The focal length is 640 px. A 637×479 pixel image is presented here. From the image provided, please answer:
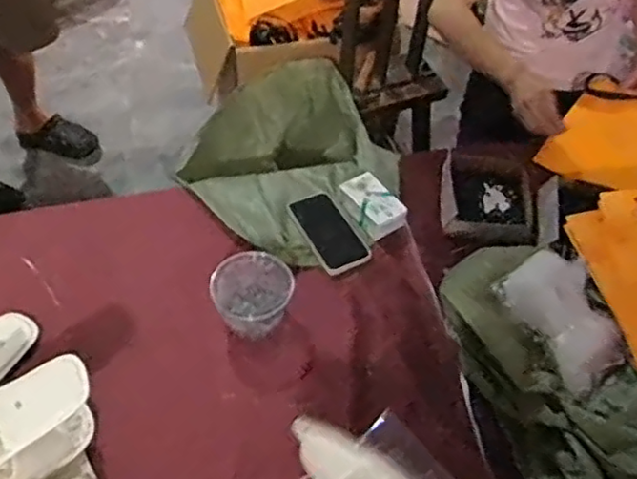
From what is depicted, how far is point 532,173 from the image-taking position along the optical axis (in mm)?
1199

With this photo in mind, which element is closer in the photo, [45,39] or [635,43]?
[635,43]

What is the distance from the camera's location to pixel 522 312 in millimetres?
847

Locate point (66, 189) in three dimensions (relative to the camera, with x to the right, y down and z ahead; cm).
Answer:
(-78.9, -15.7, 200.4)

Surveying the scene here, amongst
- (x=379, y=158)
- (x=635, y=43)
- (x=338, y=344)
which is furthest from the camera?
(x=635, y=43)

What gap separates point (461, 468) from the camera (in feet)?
2.838

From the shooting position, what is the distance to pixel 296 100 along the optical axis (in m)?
1.490

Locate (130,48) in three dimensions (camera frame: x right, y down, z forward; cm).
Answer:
(-78.3, -79.6, 265.6)

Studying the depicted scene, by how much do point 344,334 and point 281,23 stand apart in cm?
114.0

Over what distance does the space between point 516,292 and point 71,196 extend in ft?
5.053

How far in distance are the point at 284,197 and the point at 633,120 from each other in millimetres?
755

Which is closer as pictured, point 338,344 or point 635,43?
point 338,344

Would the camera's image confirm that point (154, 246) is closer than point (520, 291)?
No

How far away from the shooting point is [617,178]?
1.346 meters

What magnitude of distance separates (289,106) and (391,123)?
0.612 metres

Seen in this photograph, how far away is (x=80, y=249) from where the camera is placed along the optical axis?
1060mm

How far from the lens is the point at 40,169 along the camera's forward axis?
2349 mm

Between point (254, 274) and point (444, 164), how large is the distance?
447 mm

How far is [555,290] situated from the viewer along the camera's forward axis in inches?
34.56

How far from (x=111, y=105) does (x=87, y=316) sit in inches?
66.15

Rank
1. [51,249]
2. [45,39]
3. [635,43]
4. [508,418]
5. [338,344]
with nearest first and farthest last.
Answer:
[508,418] < [338,344] < [51,249] < [635,43] < [45,39]

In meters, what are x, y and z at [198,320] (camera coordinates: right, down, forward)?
(-0.182, 0.122, 0.973)

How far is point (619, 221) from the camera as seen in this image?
0.965 metres
